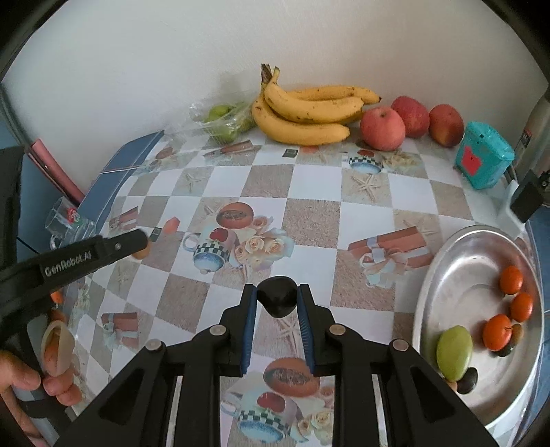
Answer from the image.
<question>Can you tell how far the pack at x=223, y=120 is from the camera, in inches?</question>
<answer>It's 12.5 inches away.</answer>
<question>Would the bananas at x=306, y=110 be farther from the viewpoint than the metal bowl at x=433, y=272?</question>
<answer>yes</answer>
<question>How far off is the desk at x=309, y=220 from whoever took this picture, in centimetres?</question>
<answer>The camera is 24.3 centimetres from the desk at x=309, y=220.</answer>
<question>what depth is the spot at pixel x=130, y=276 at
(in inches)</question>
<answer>Maybe 10.3 inches.</answer>
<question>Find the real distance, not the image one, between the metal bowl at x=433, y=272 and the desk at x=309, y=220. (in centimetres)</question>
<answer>Straight line: 14.9 centimetres.</answer>
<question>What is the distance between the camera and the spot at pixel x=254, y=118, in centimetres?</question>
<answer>32.3 centimetres, roughly.</answer>
